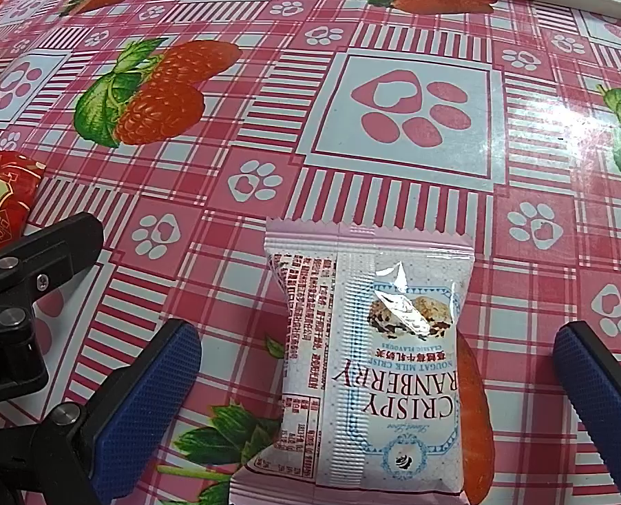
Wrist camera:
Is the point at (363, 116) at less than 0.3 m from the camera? yes
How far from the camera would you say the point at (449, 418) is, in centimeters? roughly 8.7 cm
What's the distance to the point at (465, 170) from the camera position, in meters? roughly 0.137 m
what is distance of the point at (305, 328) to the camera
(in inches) roughly 3.7 in
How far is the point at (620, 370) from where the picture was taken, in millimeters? roughly 72 mm
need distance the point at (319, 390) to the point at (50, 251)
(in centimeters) roughly 8.8 cm
